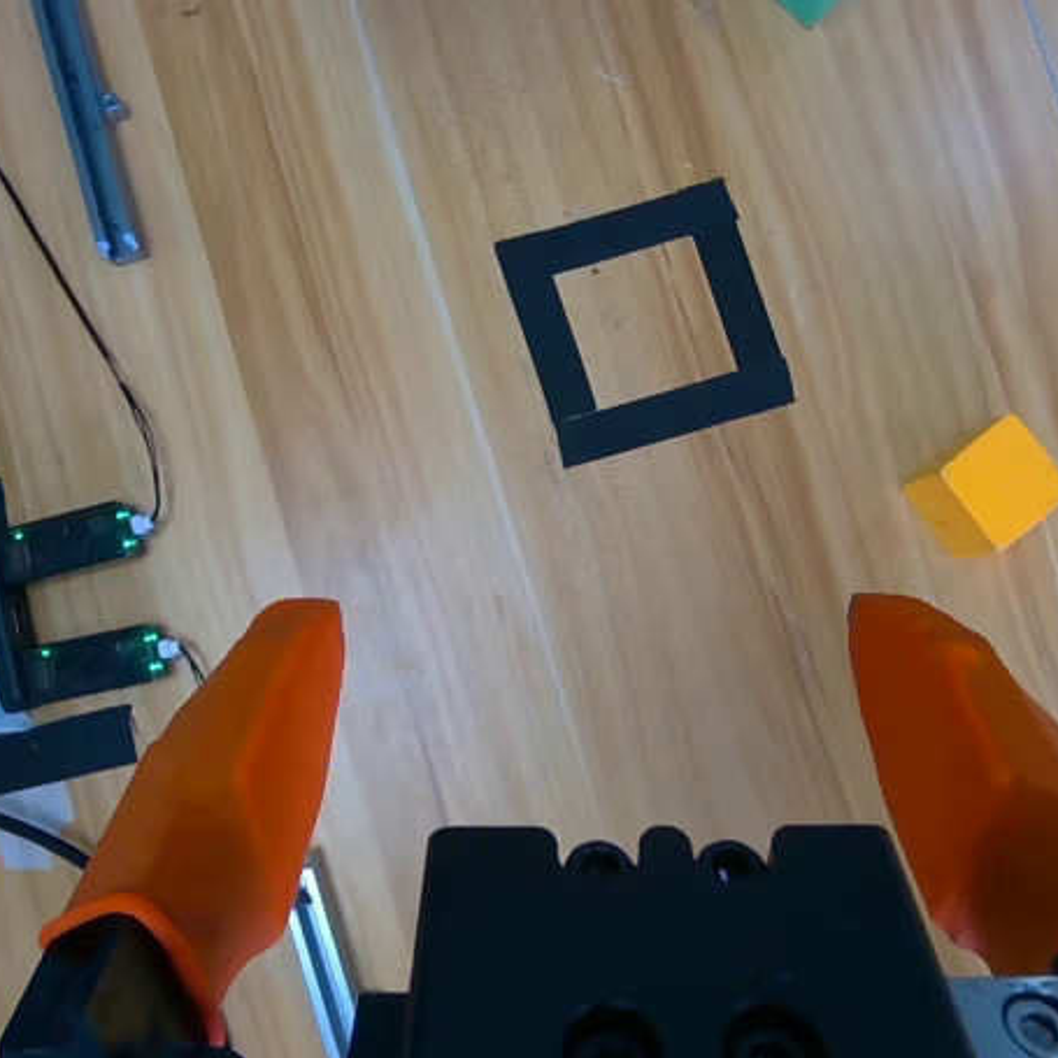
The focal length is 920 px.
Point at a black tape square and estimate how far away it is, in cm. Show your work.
Pixel: (698, 215)
Edges: (533, 356), (757, 288)
Apparent span = sqrt((757 - 533)^2 + (356 - 288)^2) = 234 px
Real span: about 10.1 cm
Distance from the camera = focal length * real span / apparent span = 920 * 10.1 / 234 = 39.7 cm
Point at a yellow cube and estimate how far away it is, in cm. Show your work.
Pixel: (998, 487)
Edges: (936, 531), (1042, 452)
Apparent span = sqrt((1042 - 936)^2 + (531 - 452)^2) = 132 px
Real span: about 5.0 cm
Distance from the camera = focal length * real span / apparent span = 920 * 5.0 / 132 = 34.8 cm
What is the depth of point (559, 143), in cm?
39.3
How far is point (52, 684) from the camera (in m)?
0.363
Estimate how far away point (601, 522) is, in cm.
38.4
